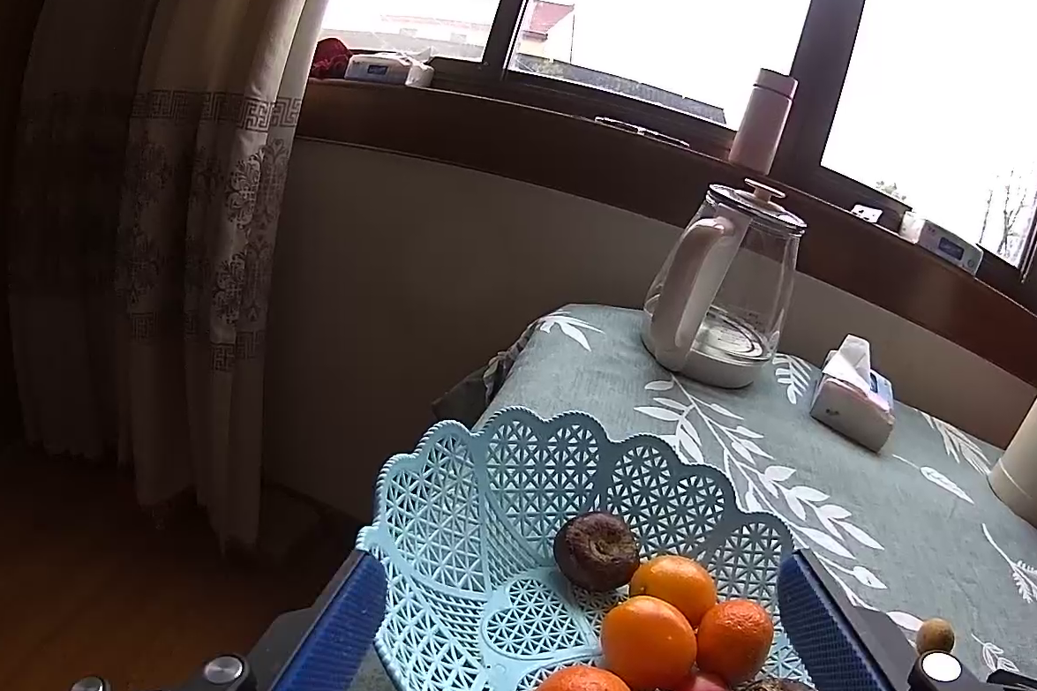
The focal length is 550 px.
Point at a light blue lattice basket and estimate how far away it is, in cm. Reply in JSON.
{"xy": [483, 619], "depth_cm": 22.1}
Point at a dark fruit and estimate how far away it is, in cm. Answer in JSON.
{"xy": [595, 547], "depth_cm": 25.2}
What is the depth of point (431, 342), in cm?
88.6
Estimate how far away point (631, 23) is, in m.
0.760
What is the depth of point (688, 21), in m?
0.743
